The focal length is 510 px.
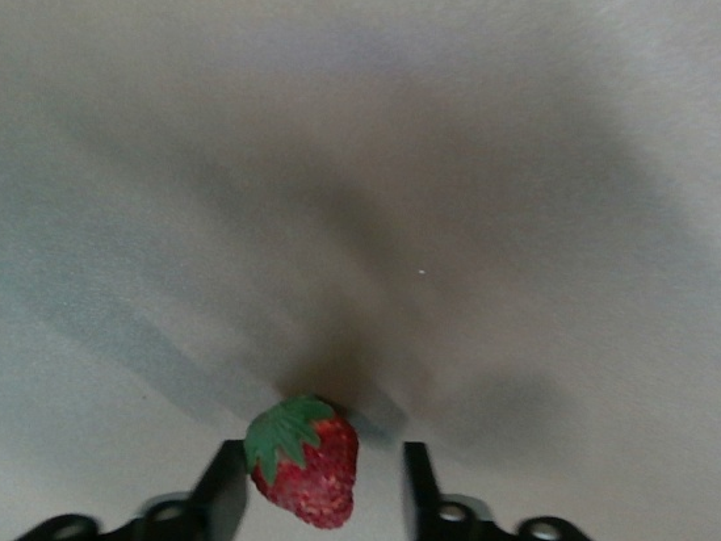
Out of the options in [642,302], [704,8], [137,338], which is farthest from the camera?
[137,338]

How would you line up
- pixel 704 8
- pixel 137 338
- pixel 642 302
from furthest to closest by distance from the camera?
pixel 137 338, pixel 642 302, pixel 704 8

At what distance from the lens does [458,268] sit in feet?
0.417

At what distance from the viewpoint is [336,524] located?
0.143m

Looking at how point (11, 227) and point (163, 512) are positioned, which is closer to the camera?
point (163, 512)

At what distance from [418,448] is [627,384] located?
6.1cm

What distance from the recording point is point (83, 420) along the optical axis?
6.77 inches

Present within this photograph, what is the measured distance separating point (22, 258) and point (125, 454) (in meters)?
0.079

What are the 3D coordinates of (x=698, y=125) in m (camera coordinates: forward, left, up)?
(0.105, -0.070, 0.030)

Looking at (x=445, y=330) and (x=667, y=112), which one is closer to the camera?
(x=667, y=112)

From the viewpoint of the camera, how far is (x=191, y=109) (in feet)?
0.382

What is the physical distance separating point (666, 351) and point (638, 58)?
2.92 inches

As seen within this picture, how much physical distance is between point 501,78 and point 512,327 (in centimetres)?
6.3

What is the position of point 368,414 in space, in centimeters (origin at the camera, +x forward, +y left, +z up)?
(15.3, -0.2, -4.3)

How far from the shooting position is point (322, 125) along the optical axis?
11.5cm

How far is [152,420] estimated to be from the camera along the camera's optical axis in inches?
6.60

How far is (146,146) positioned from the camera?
122 millimetres

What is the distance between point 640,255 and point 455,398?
0.062 m

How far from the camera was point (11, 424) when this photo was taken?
0.582 ft

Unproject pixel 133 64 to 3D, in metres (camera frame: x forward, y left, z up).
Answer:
(0.113, 0.051, 0.046)

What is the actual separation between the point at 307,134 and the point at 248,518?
5.65 inches

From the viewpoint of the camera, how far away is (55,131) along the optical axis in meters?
0.123
